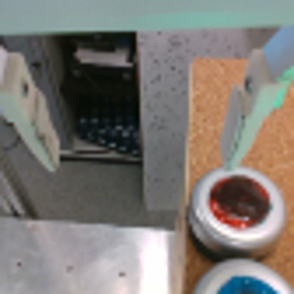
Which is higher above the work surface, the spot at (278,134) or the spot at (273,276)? The spot at (273,276) is higher.
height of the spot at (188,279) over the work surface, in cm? Its height is 0.0 cm.
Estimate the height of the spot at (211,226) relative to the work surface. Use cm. Its height is 3.6 cm.
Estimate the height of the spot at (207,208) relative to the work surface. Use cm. Its height is 3.8 cm.
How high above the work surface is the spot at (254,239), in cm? It's 3.6 cm up.
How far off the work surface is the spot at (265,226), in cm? Its height is 3.8 cm.
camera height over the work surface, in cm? It's 26.7 cm up.
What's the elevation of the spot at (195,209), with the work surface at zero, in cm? Its height is 3.5 cm.
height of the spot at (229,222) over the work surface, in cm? Its height is 3.9 cm.
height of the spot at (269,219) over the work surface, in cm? Its height is 3.8 cm.
